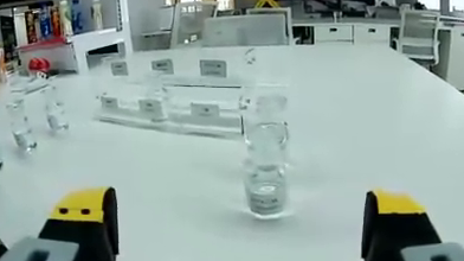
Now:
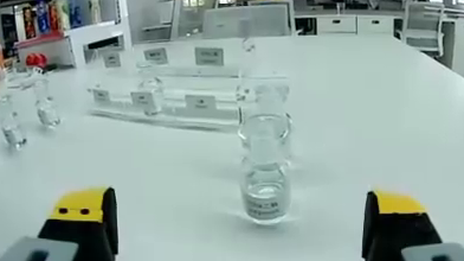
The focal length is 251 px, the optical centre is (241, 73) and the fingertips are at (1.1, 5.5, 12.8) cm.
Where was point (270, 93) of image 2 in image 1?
[270, 102]
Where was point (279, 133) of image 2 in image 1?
[279, 139]
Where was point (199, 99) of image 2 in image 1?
[204, 107]
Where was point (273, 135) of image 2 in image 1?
[273, 141]
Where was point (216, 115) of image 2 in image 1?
[219, 122]
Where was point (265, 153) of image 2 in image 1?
[266, 156]
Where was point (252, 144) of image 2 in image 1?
[256, 148]
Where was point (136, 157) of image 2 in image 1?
[146, 160]
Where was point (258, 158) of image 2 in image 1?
[260, 160]
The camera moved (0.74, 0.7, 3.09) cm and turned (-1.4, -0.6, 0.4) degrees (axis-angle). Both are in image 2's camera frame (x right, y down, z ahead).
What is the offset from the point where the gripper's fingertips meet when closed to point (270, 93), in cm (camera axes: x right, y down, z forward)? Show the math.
In image 1: (270, 102)
Lens distortion: small
Corrected for the turn = (270, 102) rotated by (1.4, 0.6, -0.4) degrees = (273, 96)
Parallax in x = 273 − 270 = 3 px, too small to triangulate
Depth ≈ 25.0 cm
Right of the camera = (x − centre x) × depth ÷ focal length = (270 − 241) × 25.0 ÷ 251 = 2.9 cm
Down from the camera = (y − centre y) × depth ÷ focal length = (93 − 73) × 25.0 ÷ 251 = 2.0 cm
From the fingertips = (right, down, depth) − fingertips = (2.9, 2.0, 25.0) − (1.1, 5.5, 12.8) = (1.8, -3.5, 12.2) cm
Is that point where the fingertips would close? no
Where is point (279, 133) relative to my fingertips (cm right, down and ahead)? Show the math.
In image 1: (279, 139)
Lens distortion: small
Corrected for the turn = (279, 139) rotated by (1.4, 0.6, -0.4) degrees = (282, 132)
Parallax in x = 282 − 279 = 3 px, too small to triangulate
Depth ≈ 17.9 cm
Right of the camera ≈ 2.8 cm
Down from the camera ≈ 4.4 cm
From the fingertips = (right, down, depth) − fingertips = (2.8, 4.4, 17.9) − (1.1, 5.5, 12.8) = (1.7, -1.1, 5.1) cm
Is that point where the fingertips would close? no
